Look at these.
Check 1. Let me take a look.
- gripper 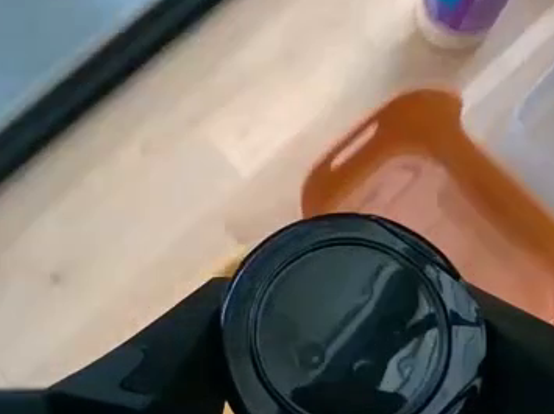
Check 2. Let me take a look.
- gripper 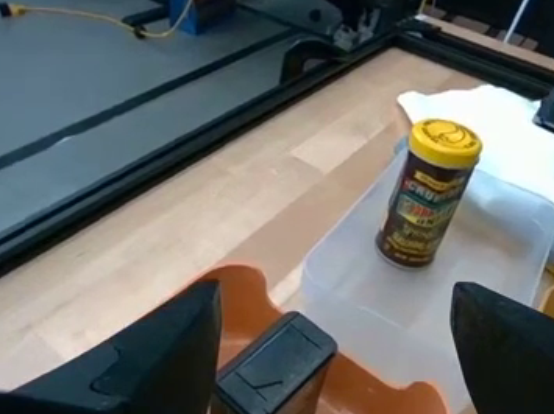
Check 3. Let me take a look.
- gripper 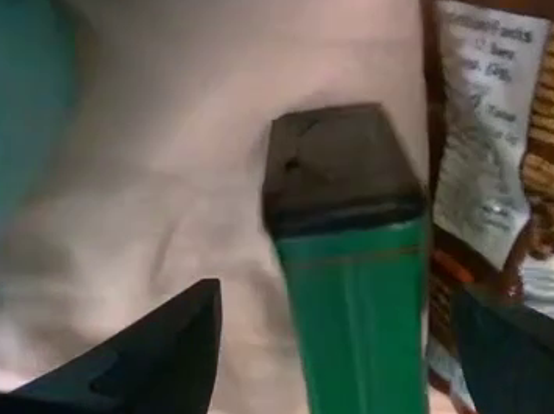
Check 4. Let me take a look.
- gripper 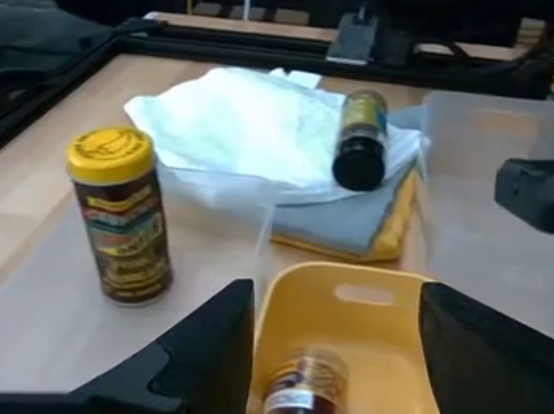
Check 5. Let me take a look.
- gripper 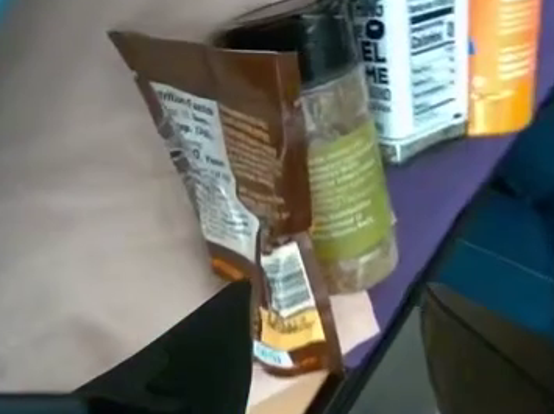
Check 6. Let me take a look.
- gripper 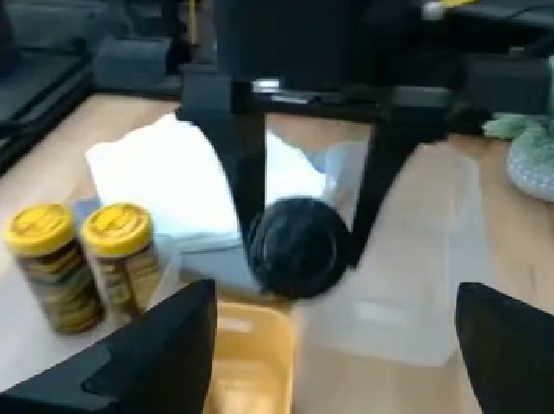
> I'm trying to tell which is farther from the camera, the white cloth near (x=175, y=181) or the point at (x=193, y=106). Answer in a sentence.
Looking at the white cloth near (x=175, y=181) and the point at (x=193, y=106), the one further back is the white cloth near (x=175, y=181).
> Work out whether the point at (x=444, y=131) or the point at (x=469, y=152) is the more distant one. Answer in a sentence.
Of the point at (x=444, y=131) and the point at (x=469, y=152), the more distant from the viewpoint is the point at (x=469, y=152).
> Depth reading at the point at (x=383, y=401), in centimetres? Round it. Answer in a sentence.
The distance from the camera to the point at (x=383, y=401) comes out to 37 cm.
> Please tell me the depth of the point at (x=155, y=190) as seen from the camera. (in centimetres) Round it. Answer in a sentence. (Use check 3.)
The range from the camera to the point at (x=155, y=190) is 15 cm.
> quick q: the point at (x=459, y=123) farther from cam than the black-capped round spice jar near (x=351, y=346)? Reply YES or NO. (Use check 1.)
YES.
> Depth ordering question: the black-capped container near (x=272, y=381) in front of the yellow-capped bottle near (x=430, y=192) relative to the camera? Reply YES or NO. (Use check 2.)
YES.
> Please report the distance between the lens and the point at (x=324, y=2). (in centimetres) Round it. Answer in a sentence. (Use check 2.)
The range from the camera to the point at (x=324, y=2) is 321 cm.
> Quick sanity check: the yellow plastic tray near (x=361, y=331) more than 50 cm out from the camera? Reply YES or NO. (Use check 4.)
NO.
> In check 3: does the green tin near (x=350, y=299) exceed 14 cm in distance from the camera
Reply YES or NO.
NO.
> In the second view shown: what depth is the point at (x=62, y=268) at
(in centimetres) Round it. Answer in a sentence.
From the lens, the point at (x=62, y=268) is about 36 cm away.
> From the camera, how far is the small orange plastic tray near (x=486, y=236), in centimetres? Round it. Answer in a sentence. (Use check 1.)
The photo places the small orange plastic tray near (x=486, y=236) at a depth of 29 cm.
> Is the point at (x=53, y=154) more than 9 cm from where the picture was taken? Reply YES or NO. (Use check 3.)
YES.
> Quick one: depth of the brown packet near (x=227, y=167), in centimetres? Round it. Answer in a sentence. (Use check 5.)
The estimated depth of the brown packet near (x=227, y=167) from the camera is 15 cm.
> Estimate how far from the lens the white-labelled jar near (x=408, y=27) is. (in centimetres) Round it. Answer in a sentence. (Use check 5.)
The scene depth at the white-labelled jar near (x=408, y=27) is 17 cm.
